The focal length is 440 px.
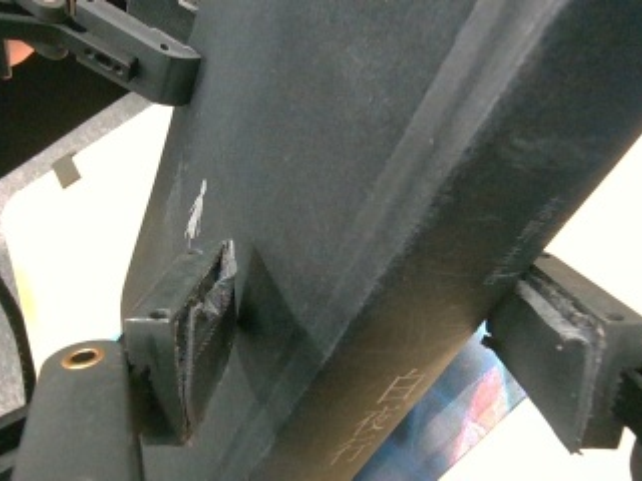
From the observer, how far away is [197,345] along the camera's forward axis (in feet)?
0.235

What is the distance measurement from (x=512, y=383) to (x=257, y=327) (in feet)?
0.493

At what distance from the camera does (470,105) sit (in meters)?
0.051

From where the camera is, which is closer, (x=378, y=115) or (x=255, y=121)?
(x=378, y=115)

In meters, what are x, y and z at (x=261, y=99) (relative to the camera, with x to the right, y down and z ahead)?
(-0.013, -0.031, 0.096)

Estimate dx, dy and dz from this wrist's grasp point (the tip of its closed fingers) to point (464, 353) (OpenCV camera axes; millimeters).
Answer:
(58, 47, 91)

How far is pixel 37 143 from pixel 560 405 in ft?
5.161

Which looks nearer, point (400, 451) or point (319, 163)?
point (319, 163)

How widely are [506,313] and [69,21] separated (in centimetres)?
15.5

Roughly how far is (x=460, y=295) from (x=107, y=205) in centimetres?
36.9

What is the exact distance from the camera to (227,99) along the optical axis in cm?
13.2

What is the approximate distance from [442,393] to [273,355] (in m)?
0.139

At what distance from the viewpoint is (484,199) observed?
0.184 ft

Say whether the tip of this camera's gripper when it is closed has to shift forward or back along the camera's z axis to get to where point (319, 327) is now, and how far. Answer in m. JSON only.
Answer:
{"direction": "back", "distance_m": 0.041}

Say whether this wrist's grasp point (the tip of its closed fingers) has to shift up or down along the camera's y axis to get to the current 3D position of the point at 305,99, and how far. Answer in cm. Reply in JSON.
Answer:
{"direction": "up", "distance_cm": 3.2}

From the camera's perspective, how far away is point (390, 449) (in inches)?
7.50

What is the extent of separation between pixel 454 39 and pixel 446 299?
37mm

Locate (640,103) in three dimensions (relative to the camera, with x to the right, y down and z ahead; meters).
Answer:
(0.038, -0.017, 0.052)

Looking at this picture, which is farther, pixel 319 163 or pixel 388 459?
pixel 388 459

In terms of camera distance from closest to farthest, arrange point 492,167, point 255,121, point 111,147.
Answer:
point 492,167 → point 255,121 → point 111,147

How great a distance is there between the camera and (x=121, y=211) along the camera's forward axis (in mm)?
365

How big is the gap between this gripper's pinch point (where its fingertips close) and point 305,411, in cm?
4.4

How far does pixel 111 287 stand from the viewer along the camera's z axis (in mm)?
323

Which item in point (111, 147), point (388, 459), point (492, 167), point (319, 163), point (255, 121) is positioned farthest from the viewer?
point (111, 147)

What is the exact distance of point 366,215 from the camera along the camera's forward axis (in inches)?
2.55

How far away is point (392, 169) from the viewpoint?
0.200 feet

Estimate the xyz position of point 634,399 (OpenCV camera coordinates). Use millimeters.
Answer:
(45, 23, 62)
